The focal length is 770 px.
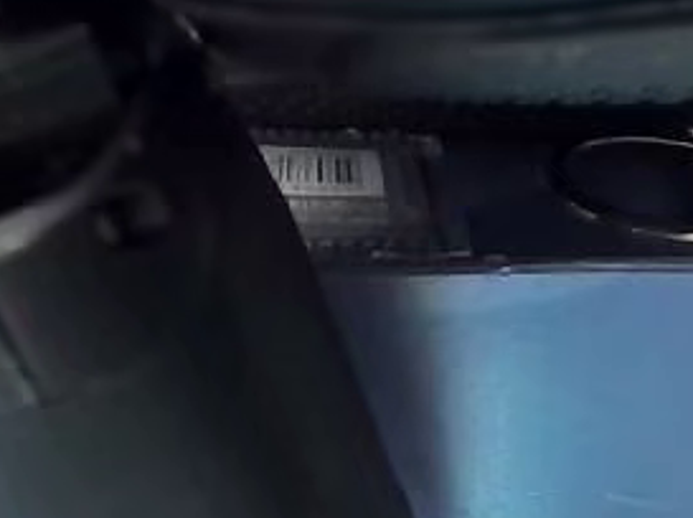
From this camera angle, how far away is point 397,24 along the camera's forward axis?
0.06 meters

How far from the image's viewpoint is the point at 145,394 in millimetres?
52

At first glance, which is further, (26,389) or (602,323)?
(602,323)

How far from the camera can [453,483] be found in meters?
0.08

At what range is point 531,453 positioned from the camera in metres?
0.08

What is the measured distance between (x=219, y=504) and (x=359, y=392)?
17 millimetres

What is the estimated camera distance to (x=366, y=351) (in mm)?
72

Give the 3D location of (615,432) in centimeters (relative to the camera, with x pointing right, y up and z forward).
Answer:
(2.7, -1.8, 7.6)

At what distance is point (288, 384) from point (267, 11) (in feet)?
0.09

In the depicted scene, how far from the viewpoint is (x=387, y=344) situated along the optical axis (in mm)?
72

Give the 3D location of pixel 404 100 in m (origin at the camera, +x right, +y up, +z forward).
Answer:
(0.005, 0.014, 0.068)

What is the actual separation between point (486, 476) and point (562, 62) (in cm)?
4.1

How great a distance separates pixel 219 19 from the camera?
0.06 m

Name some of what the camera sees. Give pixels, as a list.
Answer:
- shiny metal ring (684, 191)

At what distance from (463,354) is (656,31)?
32 millimetres

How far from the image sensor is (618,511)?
0.259 feet
